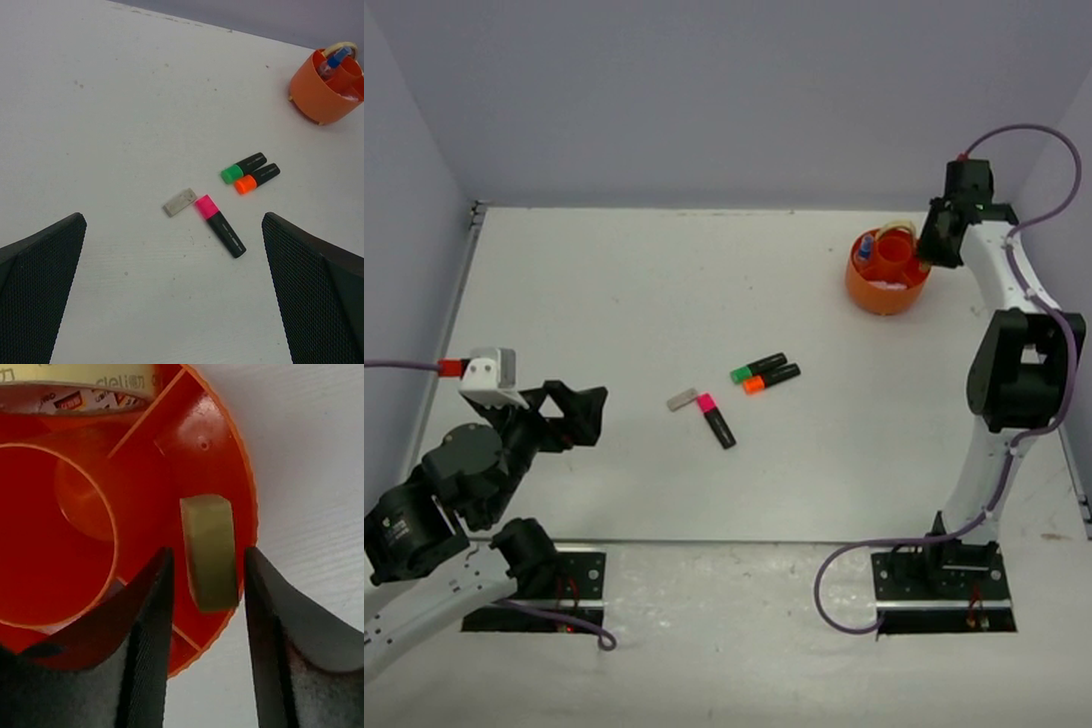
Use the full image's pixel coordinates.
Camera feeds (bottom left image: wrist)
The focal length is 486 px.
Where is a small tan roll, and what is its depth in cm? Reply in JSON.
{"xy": [209, 528], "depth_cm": 14.1}
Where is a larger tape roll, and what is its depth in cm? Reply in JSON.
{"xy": [48, 365], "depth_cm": 13.1}
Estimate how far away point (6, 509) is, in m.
0.182
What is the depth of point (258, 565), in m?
0.124
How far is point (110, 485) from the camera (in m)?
0.153
